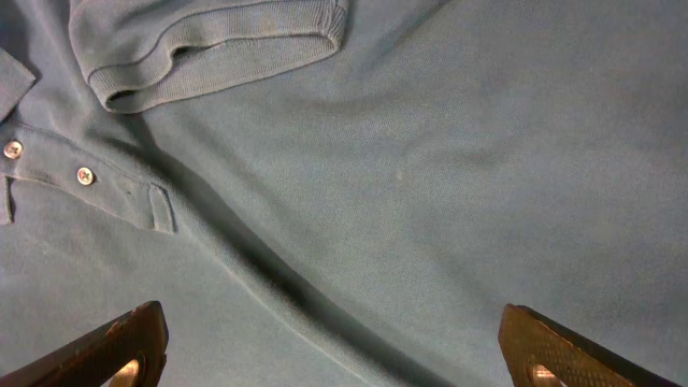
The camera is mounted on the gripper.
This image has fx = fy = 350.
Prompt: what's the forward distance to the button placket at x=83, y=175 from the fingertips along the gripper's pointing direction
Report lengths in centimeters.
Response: 14.6 centimeters.

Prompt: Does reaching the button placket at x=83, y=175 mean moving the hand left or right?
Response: Left.

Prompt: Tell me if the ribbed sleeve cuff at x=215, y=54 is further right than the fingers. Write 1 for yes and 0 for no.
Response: 0

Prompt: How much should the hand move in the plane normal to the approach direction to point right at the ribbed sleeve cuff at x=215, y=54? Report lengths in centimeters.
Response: 8.0 centimeters to the left / 5.9 centimeters up.

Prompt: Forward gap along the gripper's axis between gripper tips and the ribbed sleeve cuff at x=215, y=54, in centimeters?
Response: 16.3 centimeters.

